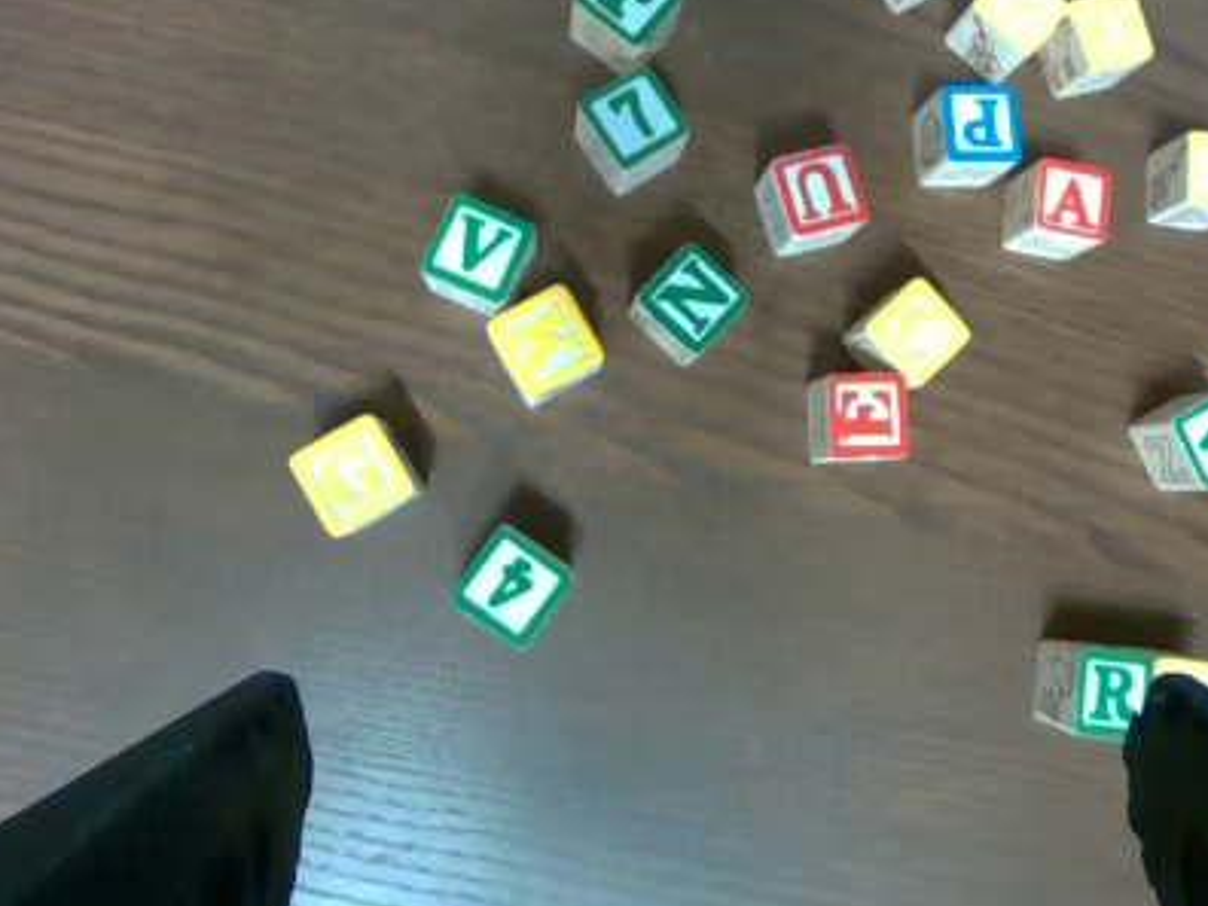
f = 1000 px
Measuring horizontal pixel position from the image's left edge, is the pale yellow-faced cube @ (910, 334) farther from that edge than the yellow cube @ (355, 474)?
Yes.

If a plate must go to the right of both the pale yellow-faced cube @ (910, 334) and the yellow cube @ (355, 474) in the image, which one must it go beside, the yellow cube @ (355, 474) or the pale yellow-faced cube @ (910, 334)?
The pale yellow-faced cube.

